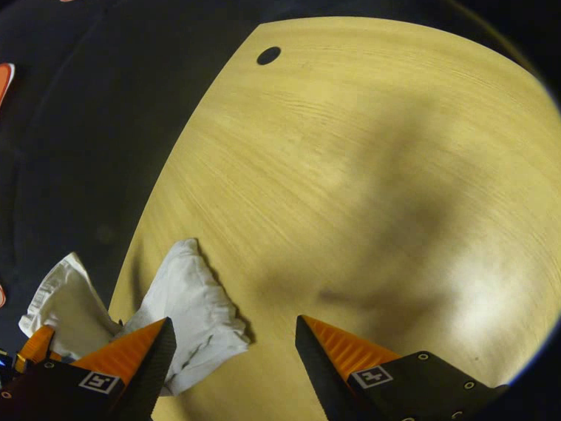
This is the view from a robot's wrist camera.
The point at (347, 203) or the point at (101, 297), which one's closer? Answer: The point at (347, 203)
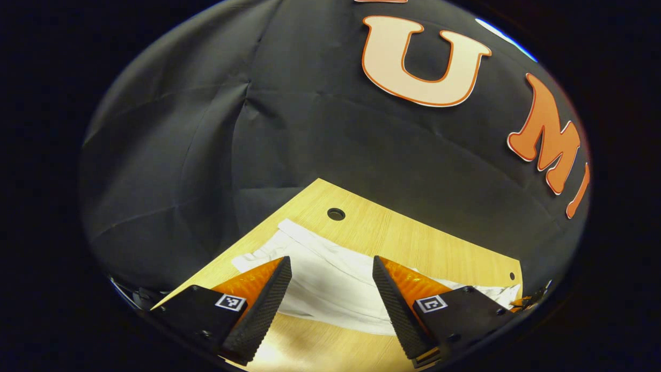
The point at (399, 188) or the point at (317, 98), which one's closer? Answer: The point at (317, 98)
